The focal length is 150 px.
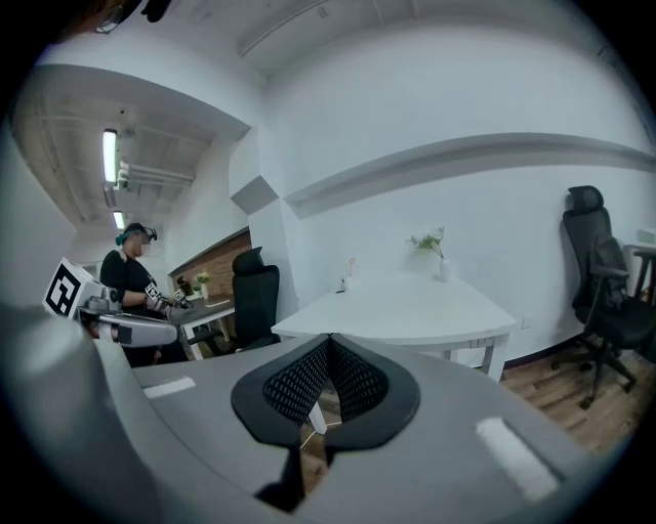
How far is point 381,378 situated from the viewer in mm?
55

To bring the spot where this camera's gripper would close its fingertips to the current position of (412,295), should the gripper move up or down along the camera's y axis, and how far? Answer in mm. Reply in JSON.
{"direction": "down", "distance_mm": 110}

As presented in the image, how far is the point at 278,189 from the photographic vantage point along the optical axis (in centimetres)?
103.6

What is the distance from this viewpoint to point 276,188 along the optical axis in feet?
3.339

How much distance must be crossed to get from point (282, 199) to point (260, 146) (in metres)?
0.431

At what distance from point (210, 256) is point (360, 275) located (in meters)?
2.272

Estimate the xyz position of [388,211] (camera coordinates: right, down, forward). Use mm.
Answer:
(365, -297, 893)

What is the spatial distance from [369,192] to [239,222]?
4.103 ft

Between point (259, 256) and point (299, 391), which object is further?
point (259, 256)

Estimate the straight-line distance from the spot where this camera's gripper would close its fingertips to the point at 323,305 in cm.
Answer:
70.8

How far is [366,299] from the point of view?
746 mm

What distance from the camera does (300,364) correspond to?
0.227 feet

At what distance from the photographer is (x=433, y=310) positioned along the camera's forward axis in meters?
0.462

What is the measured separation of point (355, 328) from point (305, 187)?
0.894m

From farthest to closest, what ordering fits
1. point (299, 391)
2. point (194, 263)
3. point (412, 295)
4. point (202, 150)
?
1. point (194, 263)
2. point (202, 150)
3. point (412, 295)
4. point (299, 391)

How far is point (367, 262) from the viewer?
0.985 meters

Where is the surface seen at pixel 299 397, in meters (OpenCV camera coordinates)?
(-0.016, 0.074, 0.065)

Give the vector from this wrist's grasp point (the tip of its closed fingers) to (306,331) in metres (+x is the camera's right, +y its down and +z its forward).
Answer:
(-0.074, 0.204, 0.416)

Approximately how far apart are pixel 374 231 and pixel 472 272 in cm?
63.6

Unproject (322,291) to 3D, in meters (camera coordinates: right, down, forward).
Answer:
(-0.054, 0.240, 1.157)

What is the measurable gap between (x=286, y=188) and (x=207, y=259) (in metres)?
2.013

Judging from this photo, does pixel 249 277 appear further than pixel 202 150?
No

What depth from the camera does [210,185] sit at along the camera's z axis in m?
1.729

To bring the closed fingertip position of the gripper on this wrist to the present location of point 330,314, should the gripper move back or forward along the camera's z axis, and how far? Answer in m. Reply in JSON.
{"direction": "forward", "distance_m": 0.540}

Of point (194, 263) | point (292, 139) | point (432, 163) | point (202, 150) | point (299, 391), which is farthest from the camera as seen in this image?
point (194, 263)

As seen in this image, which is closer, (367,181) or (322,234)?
(367,181)

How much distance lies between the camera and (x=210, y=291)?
7.047 ft
